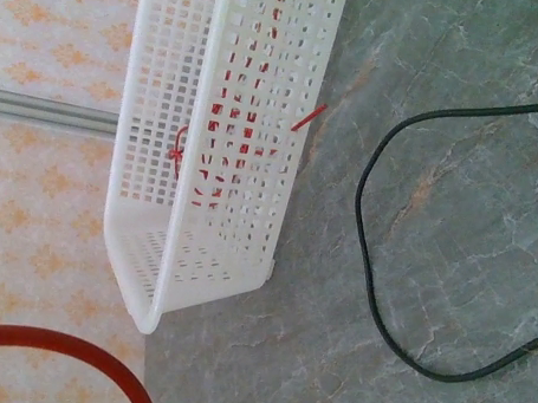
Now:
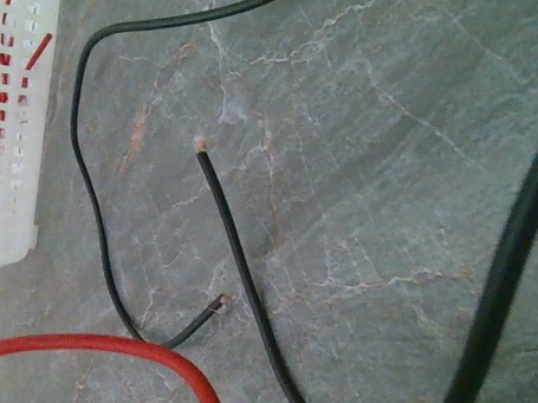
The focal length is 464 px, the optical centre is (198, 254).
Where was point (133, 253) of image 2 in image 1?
[408, 293]
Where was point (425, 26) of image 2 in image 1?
out of view
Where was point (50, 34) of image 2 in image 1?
[310, 101]
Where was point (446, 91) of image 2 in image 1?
out of view
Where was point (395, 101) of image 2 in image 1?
out of view
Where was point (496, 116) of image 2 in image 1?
out of view
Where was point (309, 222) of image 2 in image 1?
out of view
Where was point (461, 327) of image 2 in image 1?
out of view
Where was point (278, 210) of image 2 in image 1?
out of view
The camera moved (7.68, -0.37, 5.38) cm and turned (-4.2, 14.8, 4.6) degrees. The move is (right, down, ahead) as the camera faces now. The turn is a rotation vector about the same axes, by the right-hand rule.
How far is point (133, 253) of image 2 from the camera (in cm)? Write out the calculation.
Match in image 1: (408, 293)
Lens distortion: small
With the camera's turn undone = (408, 293) rotated by (4.2, -14.8, -4.6) degrees = (277, 246)
Shift in x = 277 - 133 = 144 px
Pixels from centre = 277 - 198 = 79 px
Depth = (focal length * move right - pixels from centre * move ahead) / shift = (464 * 7.68 - 79 * 5.38) / 144 = (3563.52 - 425.02) / 144 = 3138.5 / 144 = 21.8 cm
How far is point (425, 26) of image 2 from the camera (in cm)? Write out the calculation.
Match in image 1: out of view, so can't triangulate
Depth: about 10.2 cm
